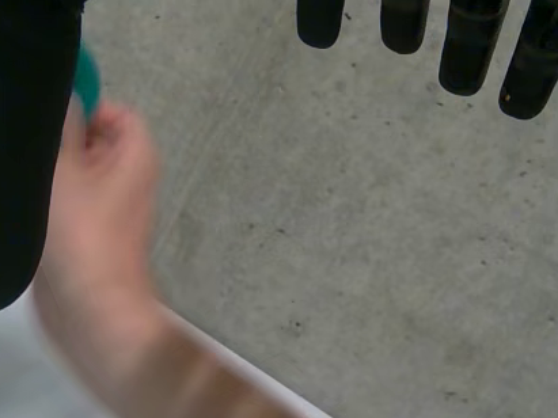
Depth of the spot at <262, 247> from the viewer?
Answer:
Around 26.3 inches.
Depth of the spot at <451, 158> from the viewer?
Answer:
Around 23.8 inches.
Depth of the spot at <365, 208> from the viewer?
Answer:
Around 24.9 inches.
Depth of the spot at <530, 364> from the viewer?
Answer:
Around 23.4 inches.
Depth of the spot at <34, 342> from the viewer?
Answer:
Around 19.3 inches.
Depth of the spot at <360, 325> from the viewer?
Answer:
Around 25.3 inches.
